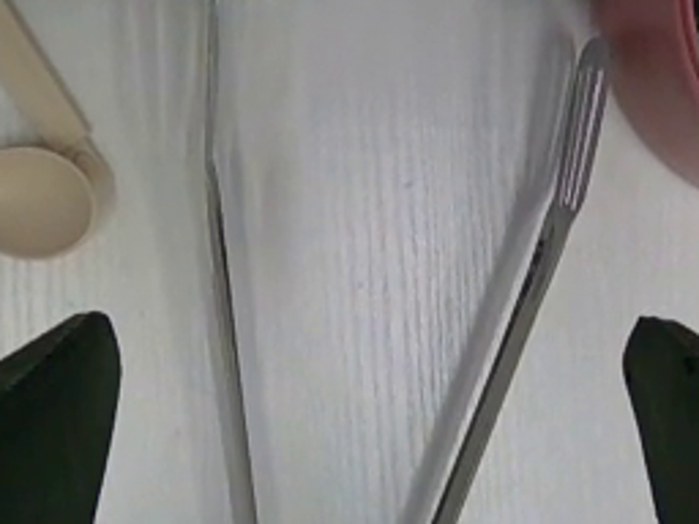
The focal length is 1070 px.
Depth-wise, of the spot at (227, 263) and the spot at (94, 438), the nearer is the spot at (94, 438).
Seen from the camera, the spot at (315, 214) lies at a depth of 340 mm.
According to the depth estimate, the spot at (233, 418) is 346 mm from the camera.
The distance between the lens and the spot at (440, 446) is 357 mm.
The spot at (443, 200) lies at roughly 345 mm from the camera.
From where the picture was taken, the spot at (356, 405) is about 351 mm away.
